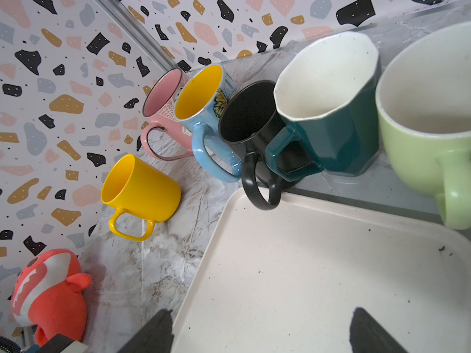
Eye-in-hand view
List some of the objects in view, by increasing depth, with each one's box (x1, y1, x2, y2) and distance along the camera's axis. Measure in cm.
- dark teal mug: [265, 32, 380, 181]; 17.0 cm
- black mug: [219, 80, 313, 210]; 28.1 cm
- light blue mug: [175, 64, 242, 183]; 31.4 cm
- yellow mug: [101, 154, 181, 241]; 32.6 cm
- pink mug: [141, 69, 193, 161]; 36.5 cm
- red plush toy: [11, 249, 91, 346]; 38.3 cm

